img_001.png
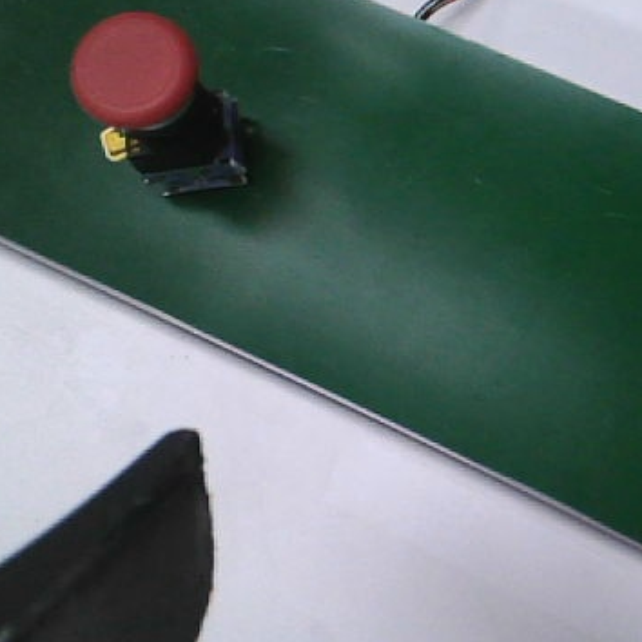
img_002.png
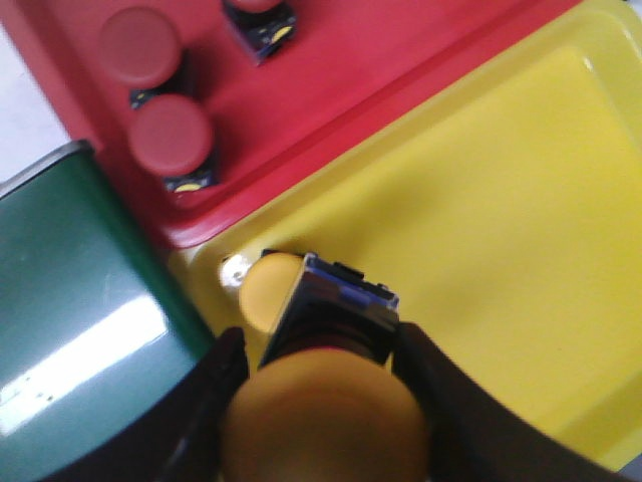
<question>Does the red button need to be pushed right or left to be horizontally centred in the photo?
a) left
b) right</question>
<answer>b) right</answer>
